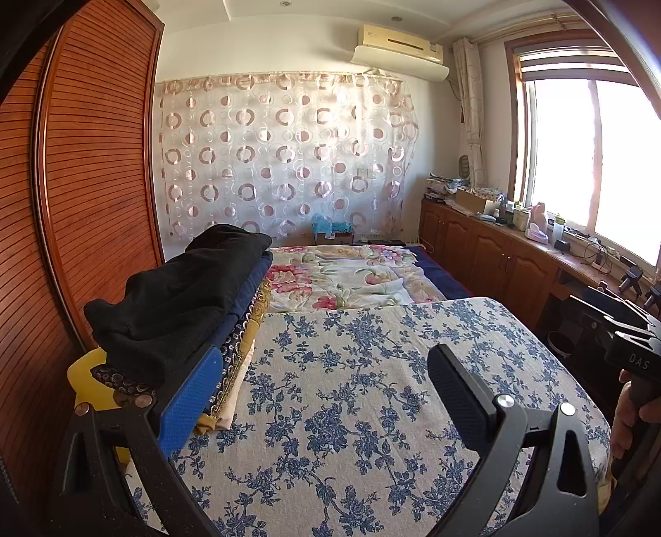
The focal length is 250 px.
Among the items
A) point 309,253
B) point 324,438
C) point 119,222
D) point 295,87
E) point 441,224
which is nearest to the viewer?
point 324,438

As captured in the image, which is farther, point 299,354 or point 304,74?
point 304,74

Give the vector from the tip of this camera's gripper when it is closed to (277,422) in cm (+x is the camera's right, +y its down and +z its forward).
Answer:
(-4.9, 11.7, 10.5)

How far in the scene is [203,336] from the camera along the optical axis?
0.776ft

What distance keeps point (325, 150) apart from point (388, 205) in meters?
0.687

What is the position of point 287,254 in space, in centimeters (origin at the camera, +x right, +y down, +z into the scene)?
(-18.6, -12.3, 128.5)

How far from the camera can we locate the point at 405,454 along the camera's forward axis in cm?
20.0

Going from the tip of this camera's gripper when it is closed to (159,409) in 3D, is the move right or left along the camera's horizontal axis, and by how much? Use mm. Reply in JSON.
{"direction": "left", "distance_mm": 50}

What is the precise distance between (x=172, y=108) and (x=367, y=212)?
5.953ft

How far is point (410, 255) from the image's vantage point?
1371 millimetres

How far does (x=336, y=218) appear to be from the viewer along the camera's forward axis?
1.998m

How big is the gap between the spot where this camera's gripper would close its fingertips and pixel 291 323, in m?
0.272

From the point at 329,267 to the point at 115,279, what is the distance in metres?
0.907

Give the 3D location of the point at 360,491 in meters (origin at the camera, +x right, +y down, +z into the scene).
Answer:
(0.032, 0.189, 0.167)

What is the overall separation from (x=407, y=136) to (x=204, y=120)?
5.227 ft

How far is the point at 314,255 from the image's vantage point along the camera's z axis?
1289mm

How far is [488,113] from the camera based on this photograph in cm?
140.3

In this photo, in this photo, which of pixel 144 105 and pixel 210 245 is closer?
pixel 210 245

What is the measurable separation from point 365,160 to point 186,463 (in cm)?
203.9

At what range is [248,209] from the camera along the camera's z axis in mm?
1850

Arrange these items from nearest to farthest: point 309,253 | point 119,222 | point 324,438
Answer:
point 324,438, point 119,222, point 309,253

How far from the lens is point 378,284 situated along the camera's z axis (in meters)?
1.044

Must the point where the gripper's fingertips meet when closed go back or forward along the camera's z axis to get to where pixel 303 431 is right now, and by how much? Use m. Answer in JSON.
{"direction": "forward", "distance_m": 0.098}

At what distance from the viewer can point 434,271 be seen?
121.6cm

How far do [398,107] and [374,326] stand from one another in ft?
6.539

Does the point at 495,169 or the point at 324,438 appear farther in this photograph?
the point at 495,169

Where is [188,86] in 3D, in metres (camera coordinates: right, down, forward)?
(-1.040, -1.468, 1.330)
